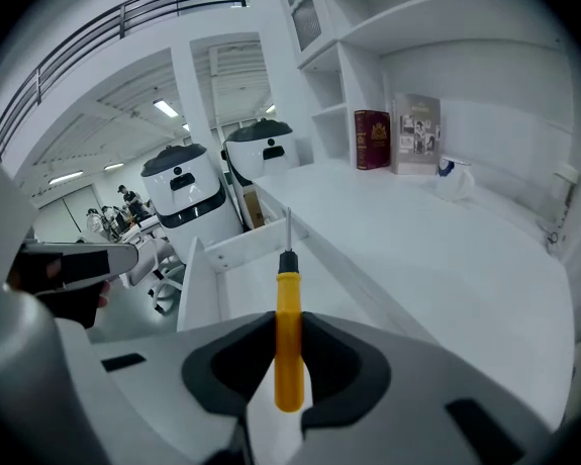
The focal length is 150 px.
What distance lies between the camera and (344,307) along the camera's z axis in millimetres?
263

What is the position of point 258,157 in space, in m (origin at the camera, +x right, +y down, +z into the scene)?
(-0.237, -0.557, 1.051)

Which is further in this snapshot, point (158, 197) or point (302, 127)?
point (302, 127)

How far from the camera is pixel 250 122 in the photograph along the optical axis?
4.35 meters

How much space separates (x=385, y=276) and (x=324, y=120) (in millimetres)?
847

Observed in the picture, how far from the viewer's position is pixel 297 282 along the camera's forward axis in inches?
4.53

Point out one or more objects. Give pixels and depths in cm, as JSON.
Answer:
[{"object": "screwdriver", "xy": [288, 311], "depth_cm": 10.2}]

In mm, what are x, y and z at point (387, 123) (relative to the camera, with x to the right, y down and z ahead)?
(394, -442, 486)

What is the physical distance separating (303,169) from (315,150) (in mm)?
177

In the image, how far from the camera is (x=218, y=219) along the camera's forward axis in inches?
45.28

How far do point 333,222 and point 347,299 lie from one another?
153mm

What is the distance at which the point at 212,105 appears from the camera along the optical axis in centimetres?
333.4

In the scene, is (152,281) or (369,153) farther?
(152,281)

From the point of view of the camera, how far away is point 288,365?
87 mm

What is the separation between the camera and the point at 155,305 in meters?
1.15

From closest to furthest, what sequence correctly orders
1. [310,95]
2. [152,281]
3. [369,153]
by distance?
[369,153], [310,95], [152,281]

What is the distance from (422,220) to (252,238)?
37.9 cm

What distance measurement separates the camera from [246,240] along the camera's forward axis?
1.269ft
